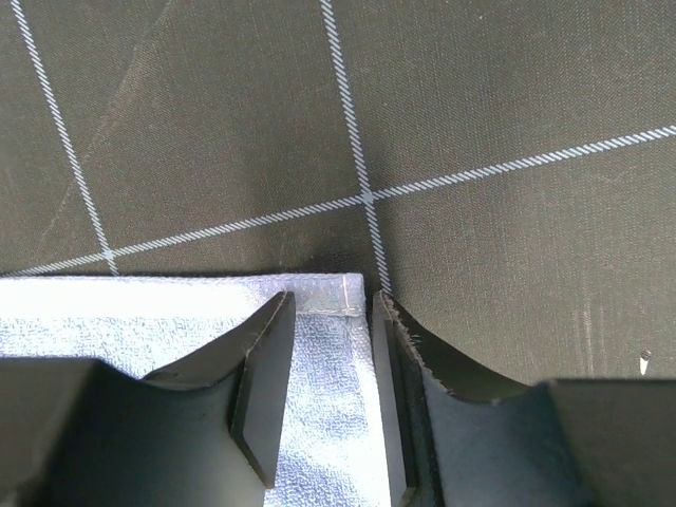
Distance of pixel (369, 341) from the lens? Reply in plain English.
The estimated depth of pixel (369, 341) from the camera is 156 millimetres.
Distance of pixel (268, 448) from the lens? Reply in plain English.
The estimated depth of pixel (268, 448) from the camera is 99 millimetres.
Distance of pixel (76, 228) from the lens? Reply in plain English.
The estimated depth of pixel (76, 228) from the camera is 158 millimetres.
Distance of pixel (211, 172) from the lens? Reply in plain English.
The estimated depth of pixel (211, 172) from the camera is 146 millimetres.
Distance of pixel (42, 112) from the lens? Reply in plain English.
The estimated depth of pixel (42, 112) from the camera is 148 millimetres.
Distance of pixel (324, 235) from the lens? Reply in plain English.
The estimated depth of pixel (324, 235) from the camera is 147 millimetres.
